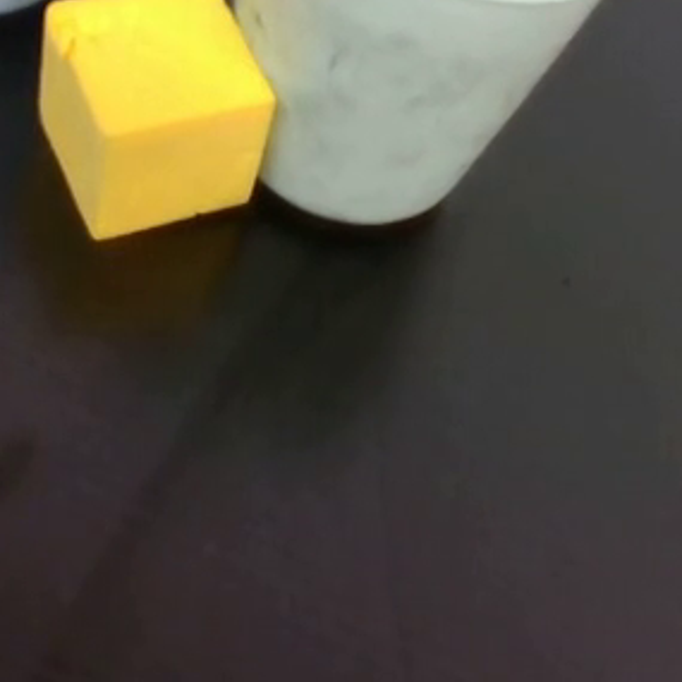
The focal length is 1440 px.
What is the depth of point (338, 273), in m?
0.324
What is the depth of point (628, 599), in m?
0.299
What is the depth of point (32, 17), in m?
0.343
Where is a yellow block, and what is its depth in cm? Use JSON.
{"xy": [151, 87], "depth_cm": 29.4}
